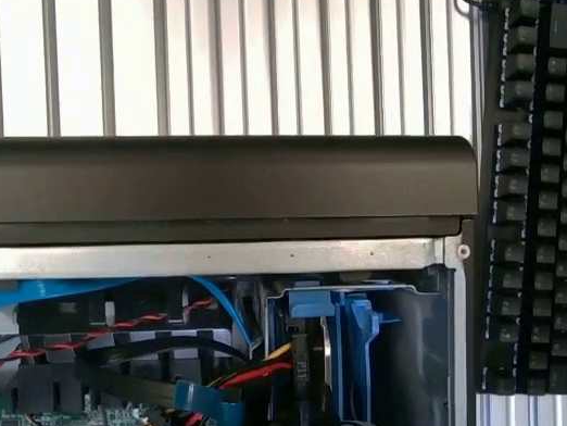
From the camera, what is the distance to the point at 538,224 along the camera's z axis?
310mm

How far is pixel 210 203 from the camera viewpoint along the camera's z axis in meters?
0.14

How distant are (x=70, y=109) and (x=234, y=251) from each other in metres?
0.24

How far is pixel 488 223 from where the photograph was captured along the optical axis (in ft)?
1.06

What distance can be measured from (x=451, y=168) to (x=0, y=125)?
1.019ft

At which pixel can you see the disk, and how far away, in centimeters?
[322, 355], 16.9 centimeters

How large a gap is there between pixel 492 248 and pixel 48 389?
0.989 ft

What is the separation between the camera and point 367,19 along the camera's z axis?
344mm

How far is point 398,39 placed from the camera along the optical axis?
0.34 m

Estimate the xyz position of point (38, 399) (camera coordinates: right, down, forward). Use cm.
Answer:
(-12.5, 9.5, 20.7)

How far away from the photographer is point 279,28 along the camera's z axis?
33.6 centimetres

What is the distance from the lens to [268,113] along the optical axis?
1.088 feet

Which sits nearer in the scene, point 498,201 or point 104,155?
point 104,155

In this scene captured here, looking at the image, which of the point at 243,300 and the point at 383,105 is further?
the point at 383,105

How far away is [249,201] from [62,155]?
64 mm

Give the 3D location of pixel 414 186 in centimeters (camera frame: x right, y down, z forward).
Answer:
(4.6, -0.9, 15.3)

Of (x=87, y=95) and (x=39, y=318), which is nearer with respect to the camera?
(x=39, y=318)

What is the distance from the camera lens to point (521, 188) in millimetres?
309
